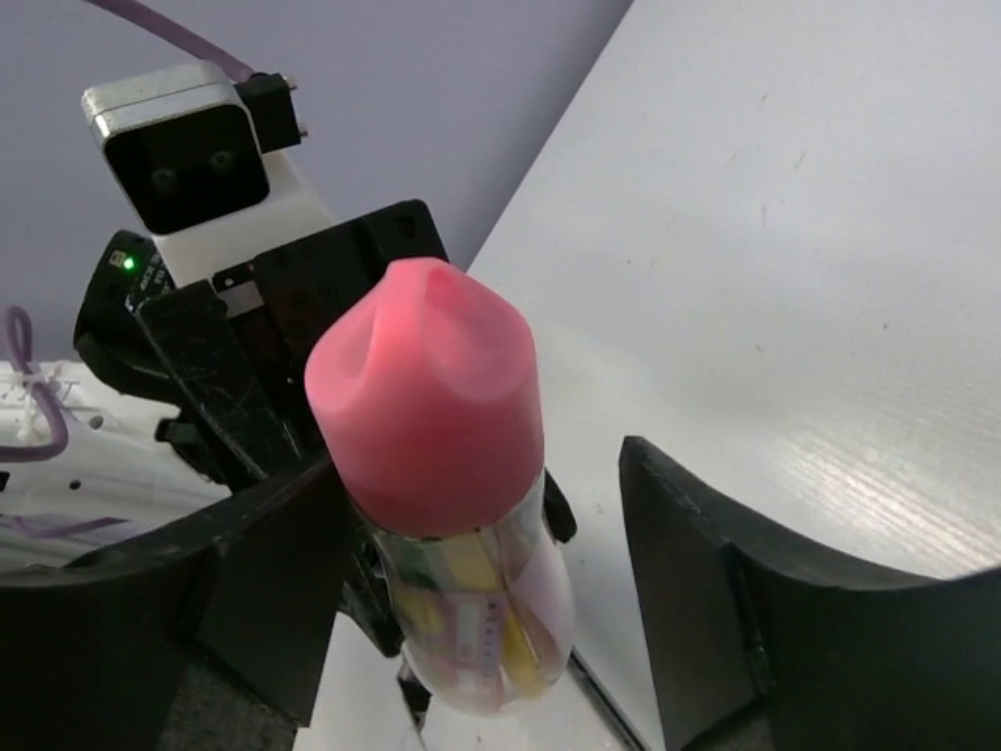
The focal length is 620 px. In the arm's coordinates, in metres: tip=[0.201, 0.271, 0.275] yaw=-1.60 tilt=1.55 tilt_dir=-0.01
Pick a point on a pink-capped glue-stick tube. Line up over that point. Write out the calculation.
Pink-capped glue-stick tube: at (423, 382)
Going straight down, the gripper lands at: (898, 646)
Offset right in the image ≈ 0.030 m (as if seen from straight overhead; perspective puts the point's pixel left of the landing spot)
Offset up in the image ≈ -0.017 m (as if seen from straight overhead; perspective puts the point's pixel above the landing spot)
Image right, in the arm's axes = (cos(yaw), sin(yaw)) = (cos(-1.60), sin(-1.60)) = (-0.029, -1.000)
Image up, in the arm's axes = (-sin(yaw), cos(yaw)) = (1.000, -0.029)
Move = offset right × image right + offset up × image up = 0.030 × (-0.029, -1.000) + (-0.017) × (1.000, -0.029) = (-0.018, -0.030) m
Goal = tip + move = (0.201, 0.271) + (-0.018, -0.030) = (0.183, 0.241) m
Length of the move = √((-0.018)² + (-0.030)²) = 0.035 m
Lined up to begin with (within 0.02 m)? 0.035 ≥ 0.02, so no
